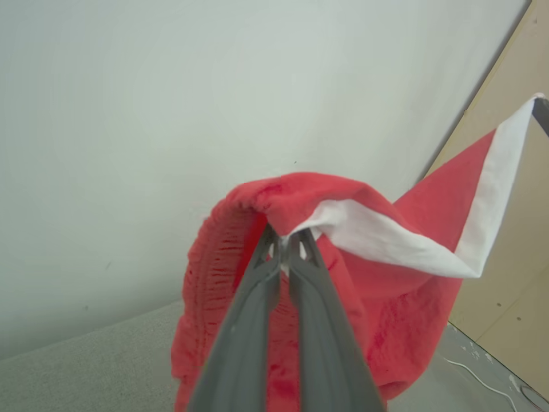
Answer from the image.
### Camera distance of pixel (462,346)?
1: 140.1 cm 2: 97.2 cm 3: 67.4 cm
2

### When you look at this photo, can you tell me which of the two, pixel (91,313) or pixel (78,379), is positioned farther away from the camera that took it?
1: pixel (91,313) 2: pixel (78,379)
1

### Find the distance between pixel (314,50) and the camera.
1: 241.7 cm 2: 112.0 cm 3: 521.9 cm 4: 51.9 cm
4

